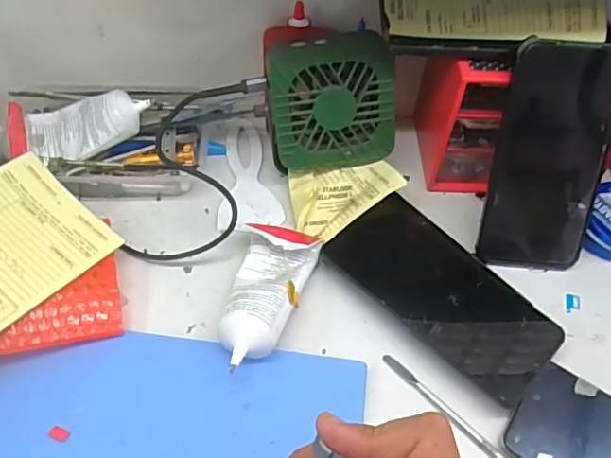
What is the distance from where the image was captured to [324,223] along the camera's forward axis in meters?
0.425

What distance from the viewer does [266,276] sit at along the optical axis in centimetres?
39.9

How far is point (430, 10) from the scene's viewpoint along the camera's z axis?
40.0 cm

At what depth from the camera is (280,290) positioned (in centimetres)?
37.0

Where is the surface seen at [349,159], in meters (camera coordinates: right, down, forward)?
(0.036, -0.057, 0.448)

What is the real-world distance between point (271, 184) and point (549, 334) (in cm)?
24.4

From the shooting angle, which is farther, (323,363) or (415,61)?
(415,61)

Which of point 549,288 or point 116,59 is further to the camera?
point 116,59

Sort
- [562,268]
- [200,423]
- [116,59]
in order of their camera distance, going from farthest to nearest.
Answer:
[116,59] → [562,268] → [200,423]

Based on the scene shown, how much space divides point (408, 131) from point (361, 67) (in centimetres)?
12.7

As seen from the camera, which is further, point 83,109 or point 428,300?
point 83,109

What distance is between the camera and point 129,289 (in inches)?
15.79

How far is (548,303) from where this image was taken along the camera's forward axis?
0.407m

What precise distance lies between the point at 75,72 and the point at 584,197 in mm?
435

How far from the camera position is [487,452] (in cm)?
33.6

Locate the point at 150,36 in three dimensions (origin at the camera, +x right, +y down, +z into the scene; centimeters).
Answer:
(-13.0, -16.2, 45.7)

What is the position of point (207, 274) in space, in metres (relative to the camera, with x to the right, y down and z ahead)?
(-0.075, 0.035, 0.413)

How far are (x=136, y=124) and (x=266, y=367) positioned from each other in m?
0.235

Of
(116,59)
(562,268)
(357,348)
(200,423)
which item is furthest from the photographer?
(116,59)

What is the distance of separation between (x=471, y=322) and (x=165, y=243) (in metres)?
0.237

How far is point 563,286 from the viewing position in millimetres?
415

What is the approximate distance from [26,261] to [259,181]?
191 mm

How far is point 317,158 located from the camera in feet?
1.456
